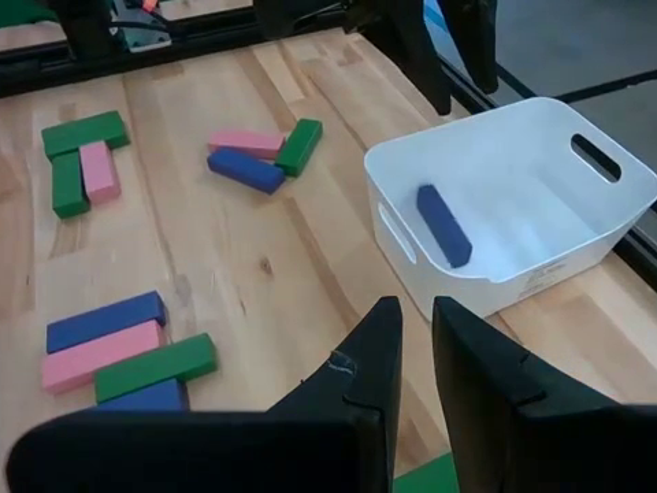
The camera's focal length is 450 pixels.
I'm trying to figure out which is closer to the gripper's fingertips, the dark blue block seen at x=456, y=247 or the pink bar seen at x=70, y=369. Which is it?
Answer: The dark blue block
Is the green block seen at x=182, y=360 right or left of the gripper's fingertips from this viewpoint?
Answer: Left
